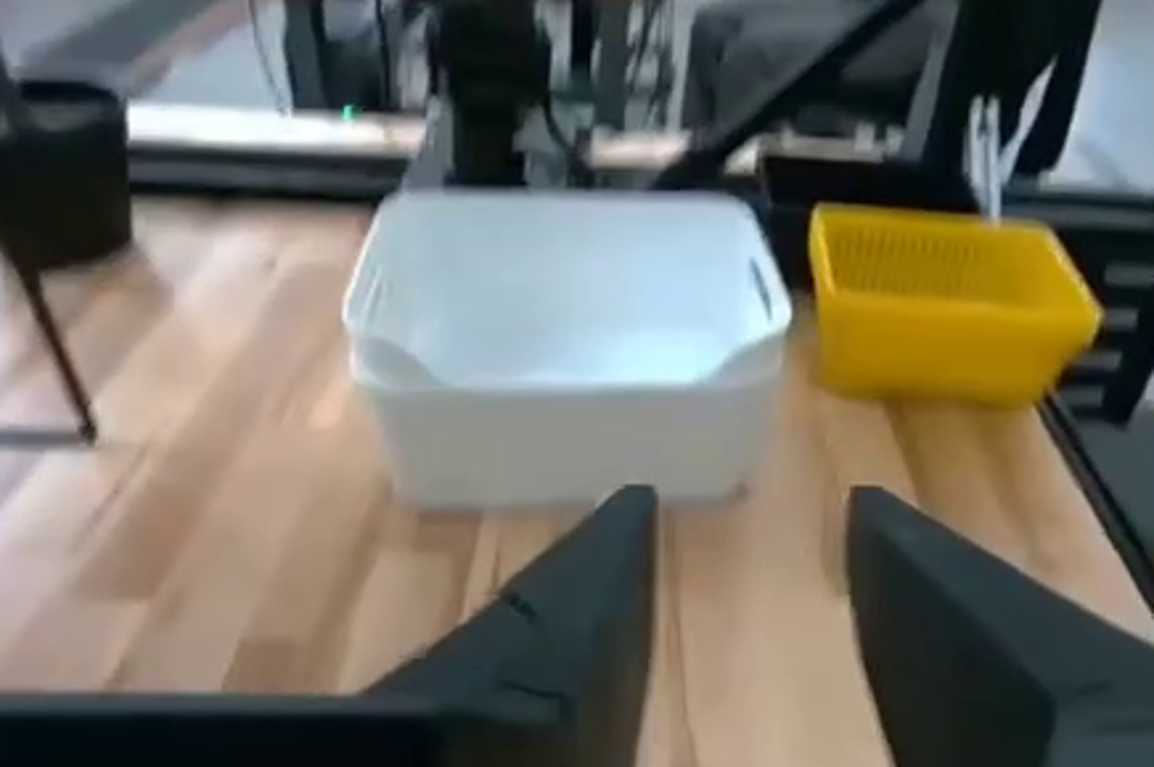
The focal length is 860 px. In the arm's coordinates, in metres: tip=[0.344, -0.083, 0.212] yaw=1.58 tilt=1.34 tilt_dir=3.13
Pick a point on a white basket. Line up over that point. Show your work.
White basket: at (565, 318)
Where the gripper would land: below the picture
Gap right in the picture ≈ -0.070 m
Gap up in the picture ≈ 0.364 m
Picture right, in the arm's axes = (cos(yaw), sin(yaw)) = (cos(1.58), sin(1.58)) = (-0.009, 1.000)
Picture up, in the arm's axes = (-sin(yaw), cos(yaw)) = (-1.000, -0.009)
Move = gap right · picture right + gap up · picture up = -0.070 · (-0.009, 1.000) + 0.364 · (-1.000, -0.009) = (-0.363, -0.073) m
Target = tip + move = (0.344, -0.083) + (-0.363, -0.073) = (-0.019, -0.156) m
Length of the move = √((-0.363)² + (-0.073)²) = 0.370 m
Lined up before moving (within 0.02 m)? 0.370 ≥ 0.02, so no
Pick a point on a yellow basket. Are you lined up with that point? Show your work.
Yellow basket: at (959, 316)
Where the gripper would land: below the picture
Gap right in the picture ≈ 0.150 m
Gap up in the picture ≈ 0.333 m
Picture right, in the arm's axes = (cos(yaw), sin(yaw)) = (cos(1.58), sin(1.58)) = (-0.009, 1.000)
Picture up, in the arm's axes = (-sin(yaw), cos(yaw)) = (-1.000, -0.009)
Move = gap right · picture right + gap up · picture up = 0.150 · (-0.009, 1.000) + 0.333 · (-1.000, -0.009) = (-0.334, 0.147) m
Target = tip + move = (0.344, -0.083) + (-0.334, 0.147) = (0.010, 0.064) m
Length of the move = √((-0.334)² + 0.147²) = 0.365 m
Lined up (within 0.02 m)? 0.365 ≥ 0.02, so no
